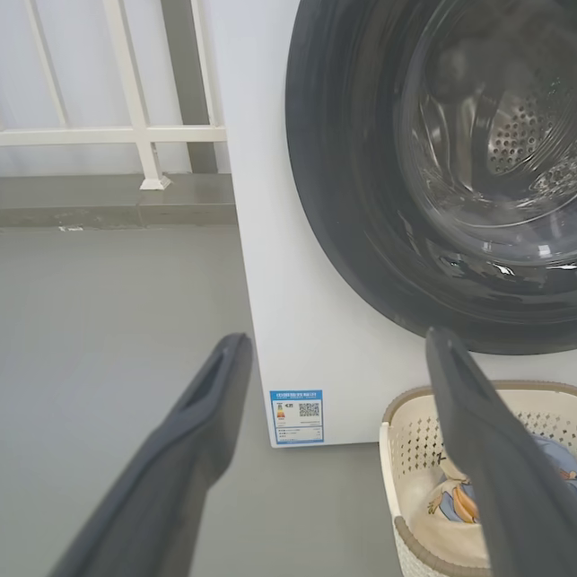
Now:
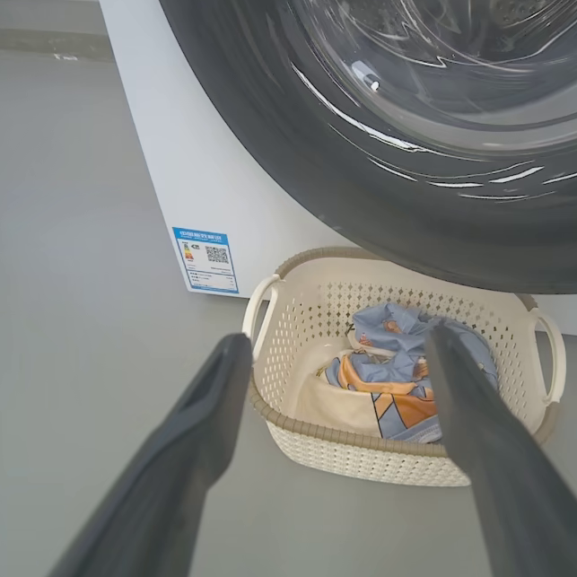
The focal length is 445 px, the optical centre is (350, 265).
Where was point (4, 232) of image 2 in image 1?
[53, 419]
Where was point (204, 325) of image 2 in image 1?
[290, 478]
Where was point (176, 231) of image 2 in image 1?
[273, 394]
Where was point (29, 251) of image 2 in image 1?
[86, 435]
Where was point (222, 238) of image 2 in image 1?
[318, 393]
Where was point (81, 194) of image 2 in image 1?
[123, 365]
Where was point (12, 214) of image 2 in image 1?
[56, 398]
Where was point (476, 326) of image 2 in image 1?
[553, 435]
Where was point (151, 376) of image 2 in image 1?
[260, 550]
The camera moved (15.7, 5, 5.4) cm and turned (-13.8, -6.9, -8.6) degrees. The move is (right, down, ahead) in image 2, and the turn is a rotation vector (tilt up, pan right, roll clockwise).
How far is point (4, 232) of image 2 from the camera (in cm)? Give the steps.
Match in image 1: (53, 419)
Lens distortion: too large to triangulate
Estimated depth ≈ 66.2 cm
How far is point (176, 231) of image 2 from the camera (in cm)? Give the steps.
Match in image 1: (273, 394)
Lens distortion: small
Corrected for the turn = (273, 394) rotated by (13.8, 6.9, 8.6) degrees = (320, 274)
Disparity in x = 320 − 176 = 144 px
Pixels from centre = 320 − 350 = -30 px
Depth = (focal length × move right − pixels from centre × move ahead) / disparity = (445 × 15.7 − (-30) × 5.4) / 144 = (6986.5 − (-162)) / 144 = 7148.5 / 144 = 49.6 cm
